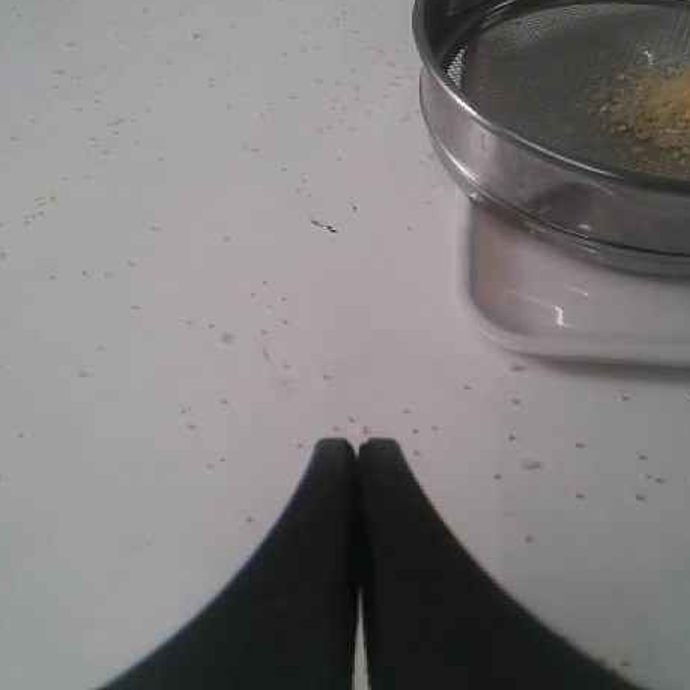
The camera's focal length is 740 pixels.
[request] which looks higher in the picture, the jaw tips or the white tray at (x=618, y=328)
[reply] The white tray at (x=618, y=328).
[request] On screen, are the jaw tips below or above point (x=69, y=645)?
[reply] Above.
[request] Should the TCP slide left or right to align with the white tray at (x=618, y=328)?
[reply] Right.
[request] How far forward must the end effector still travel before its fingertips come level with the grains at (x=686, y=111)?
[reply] 20.8 cm.
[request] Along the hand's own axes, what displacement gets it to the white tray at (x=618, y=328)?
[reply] Right: 9.8 cm; down: 3.5 cm; forward: 15.0 cm.
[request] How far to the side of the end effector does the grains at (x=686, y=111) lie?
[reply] Right: 13.6 cm.
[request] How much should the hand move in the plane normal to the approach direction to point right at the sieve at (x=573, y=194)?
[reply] Right: 7.7 cm; up: 1.5 cm.
